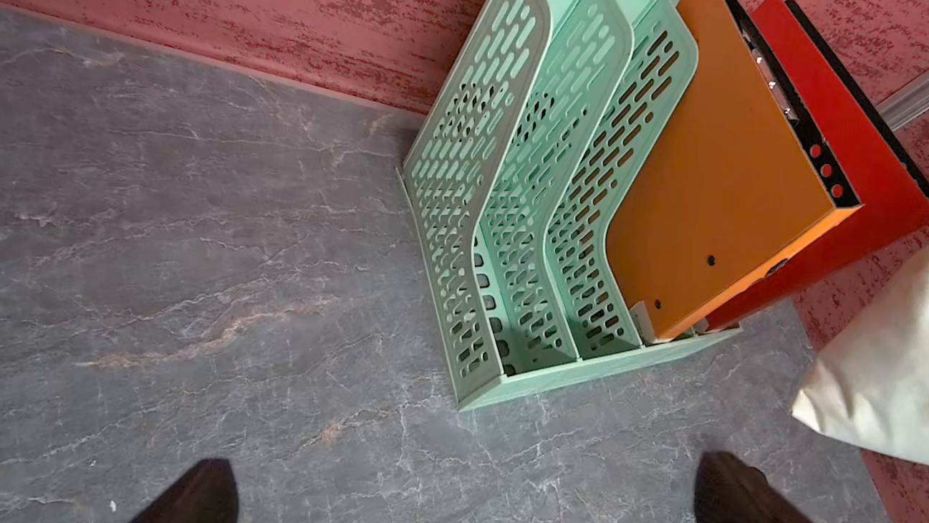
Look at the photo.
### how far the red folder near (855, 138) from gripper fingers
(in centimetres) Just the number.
44.2

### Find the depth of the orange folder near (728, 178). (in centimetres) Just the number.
37.1

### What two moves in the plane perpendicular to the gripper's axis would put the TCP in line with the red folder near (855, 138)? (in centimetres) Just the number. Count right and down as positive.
(31.5, 4.3)

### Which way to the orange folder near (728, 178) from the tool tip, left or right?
right

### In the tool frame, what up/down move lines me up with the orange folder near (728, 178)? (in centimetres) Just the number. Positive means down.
6.3

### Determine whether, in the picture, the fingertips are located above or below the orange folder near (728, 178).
below

